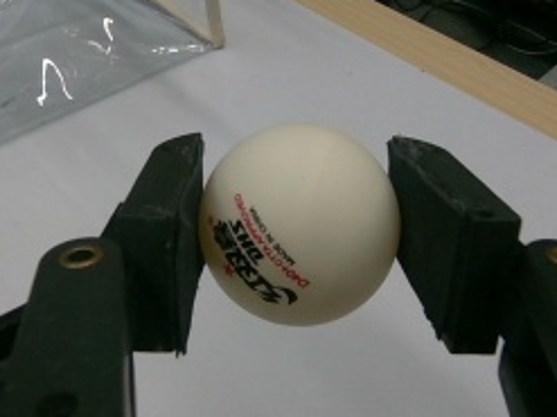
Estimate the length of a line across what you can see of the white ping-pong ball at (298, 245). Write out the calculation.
Real span: about 3.7 cm
Opposite edges: (298, 125), (298, 325)
Span in pixels = 325 - 125 = 200 px
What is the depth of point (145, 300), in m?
0.075
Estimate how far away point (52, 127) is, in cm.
31.3
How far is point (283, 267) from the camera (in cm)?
8.1
